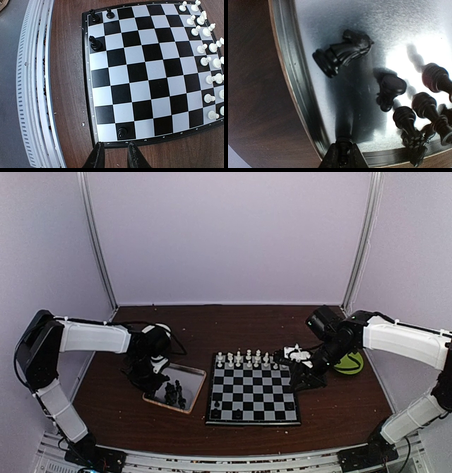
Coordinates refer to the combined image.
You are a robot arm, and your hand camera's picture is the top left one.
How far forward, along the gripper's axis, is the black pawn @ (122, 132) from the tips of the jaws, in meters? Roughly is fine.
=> 0.07 m along the approach axis.
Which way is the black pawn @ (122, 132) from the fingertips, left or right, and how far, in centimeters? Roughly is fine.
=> Looks like 1 cm right.
